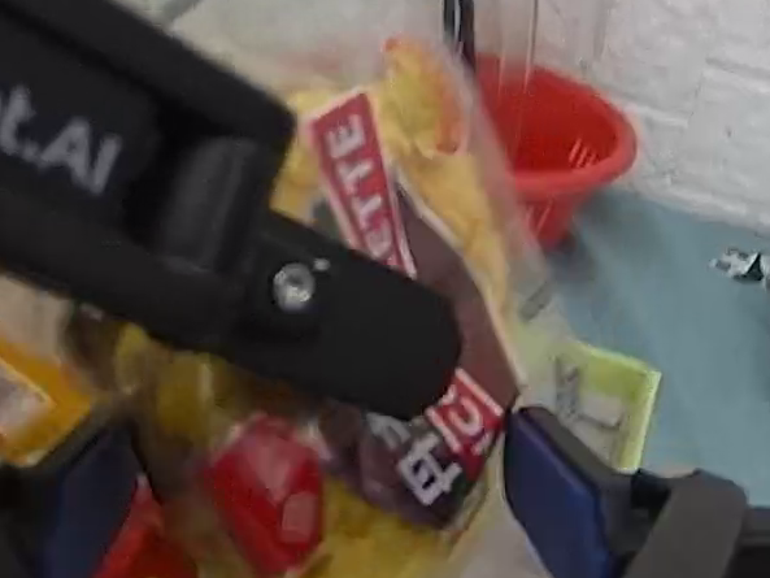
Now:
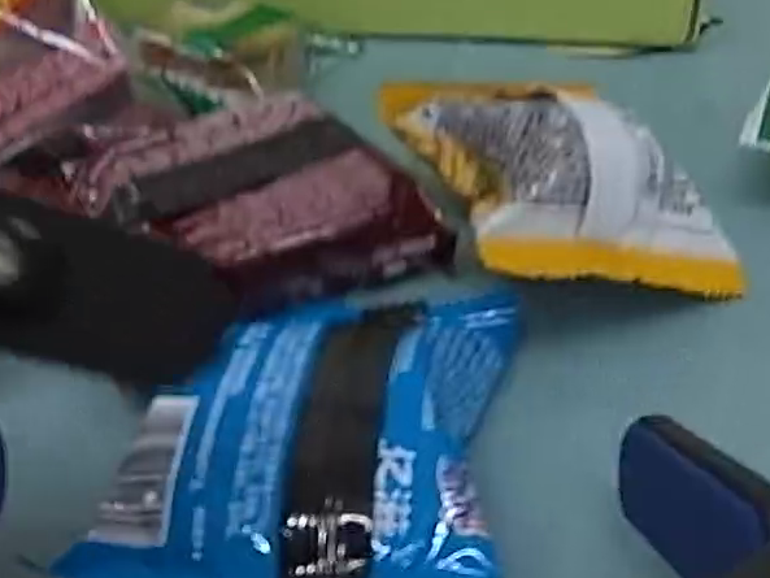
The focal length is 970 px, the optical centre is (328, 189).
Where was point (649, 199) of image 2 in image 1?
out of view
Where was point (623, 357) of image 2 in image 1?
out of view
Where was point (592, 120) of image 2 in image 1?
out of view
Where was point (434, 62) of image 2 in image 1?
out of view
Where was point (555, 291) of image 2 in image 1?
out of view
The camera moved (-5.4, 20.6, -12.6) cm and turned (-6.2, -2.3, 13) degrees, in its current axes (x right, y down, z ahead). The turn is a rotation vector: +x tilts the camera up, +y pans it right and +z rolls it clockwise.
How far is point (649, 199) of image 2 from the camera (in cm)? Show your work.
Match in image 1: out of view, so can't triangulate
Depth ≈ 19.7 cm
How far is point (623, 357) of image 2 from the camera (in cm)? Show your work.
Match in image 1: out of view, so can't triangulate
Depth ≈ 19.3 cm
